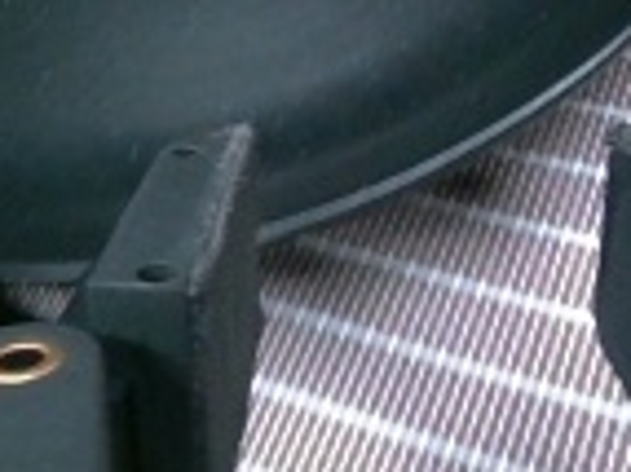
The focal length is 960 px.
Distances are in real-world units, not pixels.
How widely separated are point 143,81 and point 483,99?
69 millimetres

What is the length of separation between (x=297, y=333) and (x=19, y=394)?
9.0 centimetres

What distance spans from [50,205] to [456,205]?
0.221ft

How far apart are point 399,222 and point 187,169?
0.249 feet

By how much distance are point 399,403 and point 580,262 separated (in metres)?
0.04

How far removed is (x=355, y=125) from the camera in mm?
155

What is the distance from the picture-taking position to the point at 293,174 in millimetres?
150

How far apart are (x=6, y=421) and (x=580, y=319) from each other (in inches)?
3.93

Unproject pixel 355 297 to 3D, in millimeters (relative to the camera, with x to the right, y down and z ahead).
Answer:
(7, 10, 154)

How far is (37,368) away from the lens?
0.07 metres

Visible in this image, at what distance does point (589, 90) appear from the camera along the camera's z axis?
0.16 metres

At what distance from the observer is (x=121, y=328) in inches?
2.83

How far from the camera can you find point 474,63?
6.08 inches

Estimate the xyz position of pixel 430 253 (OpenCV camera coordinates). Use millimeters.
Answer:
(19, 3, 154)

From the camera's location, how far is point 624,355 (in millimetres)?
99

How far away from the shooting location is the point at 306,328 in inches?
6.03

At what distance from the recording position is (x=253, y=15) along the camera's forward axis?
181 millimetres

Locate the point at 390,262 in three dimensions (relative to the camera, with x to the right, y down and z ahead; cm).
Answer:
(1.2, 0.4, 15.6)
